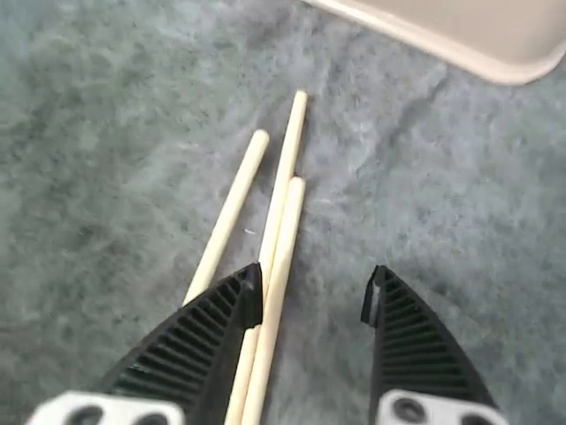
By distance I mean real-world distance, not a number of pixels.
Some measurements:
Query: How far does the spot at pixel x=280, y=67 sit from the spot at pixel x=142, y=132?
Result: About 2.3 in, straight-line.
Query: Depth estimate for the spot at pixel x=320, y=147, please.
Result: Its depth is about 5.7 in.
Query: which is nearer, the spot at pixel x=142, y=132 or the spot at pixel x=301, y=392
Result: The nearer one is the spot at pixel x=301, y=392.
